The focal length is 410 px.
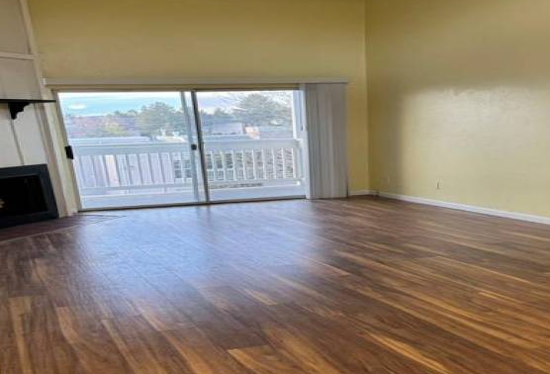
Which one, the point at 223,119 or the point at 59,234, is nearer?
the point at 59,234

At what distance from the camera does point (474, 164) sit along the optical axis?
4881 mm

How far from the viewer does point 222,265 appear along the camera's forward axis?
3063 millimetres

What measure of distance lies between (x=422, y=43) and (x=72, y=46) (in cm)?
438

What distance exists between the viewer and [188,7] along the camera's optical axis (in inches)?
215

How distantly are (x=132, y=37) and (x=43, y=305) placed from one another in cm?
399

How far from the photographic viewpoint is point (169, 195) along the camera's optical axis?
6267mm

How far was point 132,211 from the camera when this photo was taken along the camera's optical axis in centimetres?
558

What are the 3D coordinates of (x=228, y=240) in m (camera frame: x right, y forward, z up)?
(-0.45, 3.82, -0.51)

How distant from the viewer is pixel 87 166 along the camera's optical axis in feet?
19.5

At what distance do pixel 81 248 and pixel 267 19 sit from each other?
3992 millimetres

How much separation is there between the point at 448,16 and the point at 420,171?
1.87 metres

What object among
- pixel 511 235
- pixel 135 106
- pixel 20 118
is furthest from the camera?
pixel 135 106

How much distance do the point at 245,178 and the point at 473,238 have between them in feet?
12.0

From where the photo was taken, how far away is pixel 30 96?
4.84 metres

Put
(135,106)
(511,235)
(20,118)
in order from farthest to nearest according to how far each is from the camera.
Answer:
(135,106) > (20,118) > (511,235)

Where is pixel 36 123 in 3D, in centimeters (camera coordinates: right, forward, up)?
(-299, 494, 80)

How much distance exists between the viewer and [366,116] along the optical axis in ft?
21.2

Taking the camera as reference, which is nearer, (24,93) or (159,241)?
(159,241)

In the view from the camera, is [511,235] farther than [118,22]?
No

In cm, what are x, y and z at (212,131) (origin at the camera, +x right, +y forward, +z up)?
(-94, 605, 82)

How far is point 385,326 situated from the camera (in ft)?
6.65

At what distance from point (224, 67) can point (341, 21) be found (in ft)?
6.16
